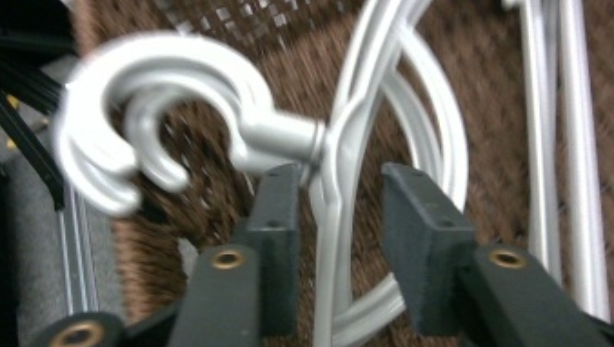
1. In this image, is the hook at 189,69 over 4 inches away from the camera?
yes
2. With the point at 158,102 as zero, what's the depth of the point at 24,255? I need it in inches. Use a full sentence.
Subtracting the depth of the point at 158,102 from that of the point at 24,255 gives 38.9 inches.
